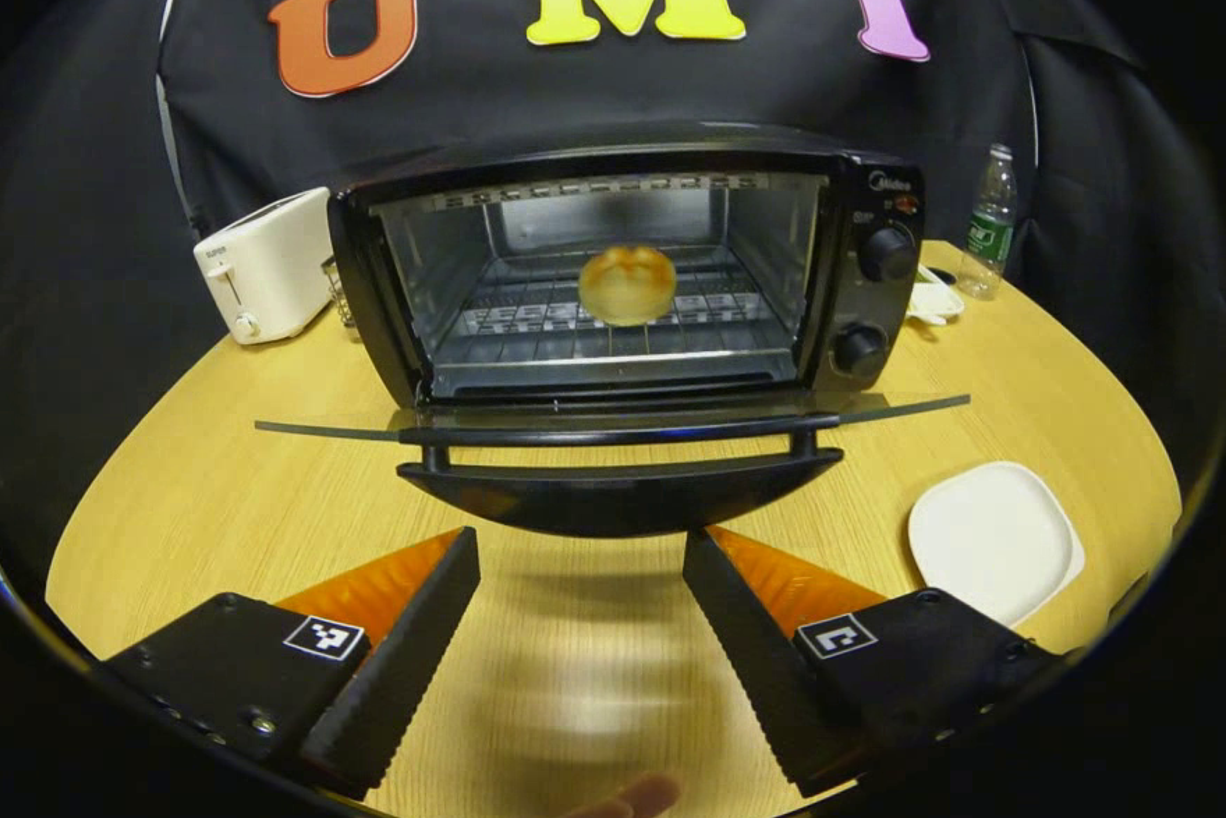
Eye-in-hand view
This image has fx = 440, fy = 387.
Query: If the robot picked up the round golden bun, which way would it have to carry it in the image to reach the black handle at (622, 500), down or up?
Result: down
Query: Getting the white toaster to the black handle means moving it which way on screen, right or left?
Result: right
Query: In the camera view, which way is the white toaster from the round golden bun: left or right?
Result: left
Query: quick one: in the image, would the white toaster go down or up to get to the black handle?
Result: down
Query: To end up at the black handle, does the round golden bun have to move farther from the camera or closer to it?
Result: closer
